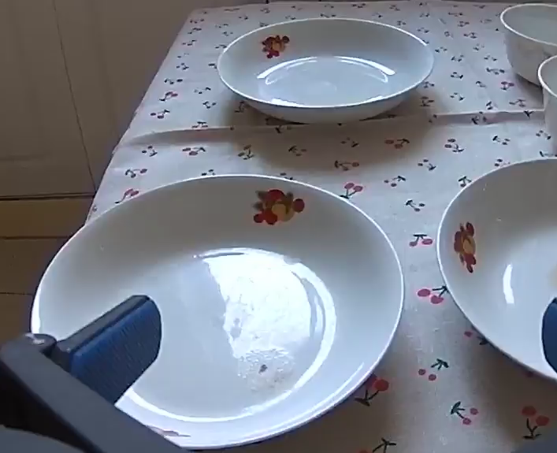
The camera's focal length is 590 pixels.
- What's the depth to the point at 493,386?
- 254 millimetres
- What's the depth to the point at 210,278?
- 323 millimetres
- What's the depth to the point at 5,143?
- 1086 millimetres
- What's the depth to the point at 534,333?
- 270 millimetres
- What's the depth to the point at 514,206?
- 327 millimetres
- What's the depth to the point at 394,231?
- 348 millimetres
